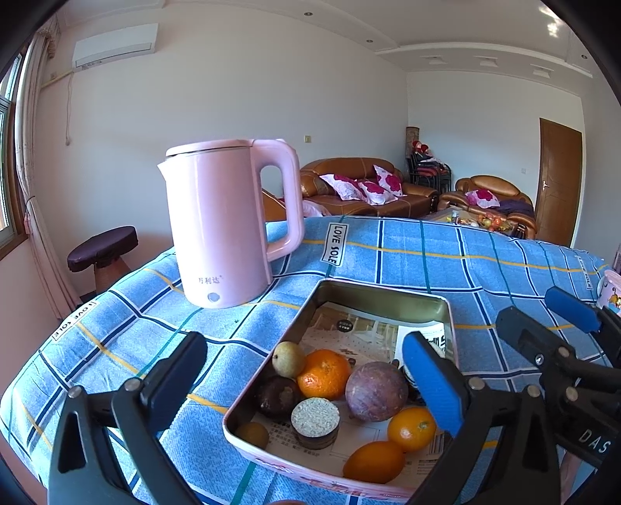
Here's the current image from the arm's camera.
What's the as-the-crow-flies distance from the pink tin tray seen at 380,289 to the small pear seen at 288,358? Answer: About 13.4 centimetres.
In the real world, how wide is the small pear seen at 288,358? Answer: About 2.6 centimetres.
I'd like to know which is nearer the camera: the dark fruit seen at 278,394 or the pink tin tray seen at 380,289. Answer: The dark fruit.
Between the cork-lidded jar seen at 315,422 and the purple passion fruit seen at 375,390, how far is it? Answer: About 4.6 centimetres.
